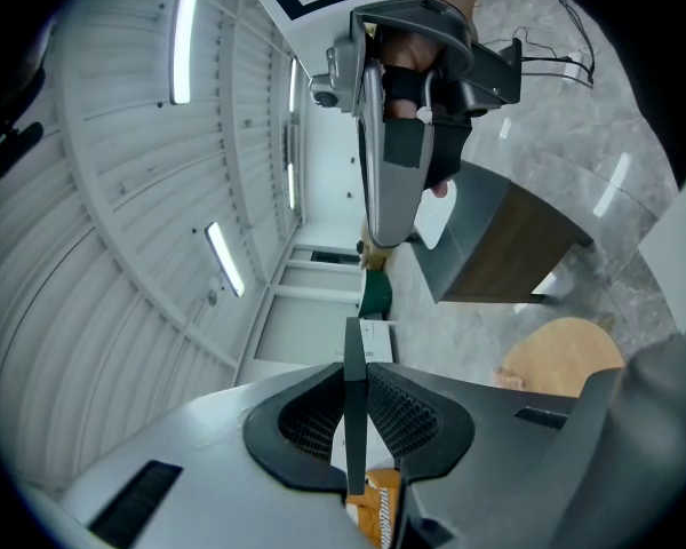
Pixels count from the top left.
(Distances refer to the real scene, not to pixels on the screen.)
Q: If I drew a straight line from pixel (318, 193) to pixel (492, 198), how long would it be?
A: I'd say 5.37 meters.
Q: Who is nearer to the camera, pixel (472, 187) or pixel (492, 198)?
A: Pixel (492, 198), it seems.
Q: Say the depth of pixel (460, 176).
A: Close to 0.48 meters.
Q: How far is pixel (472, 187) to pixel (266, 360)?
A: About 3.53 meters apart.
Q: Camera-to-pixel (338, 264) range?
A: Somewhere near 4.66 meters.
Q: From where the camera stands, is pixel (337, 187) or pixel (266, 360) closer?
A: Pixel (266, 360) is closer.
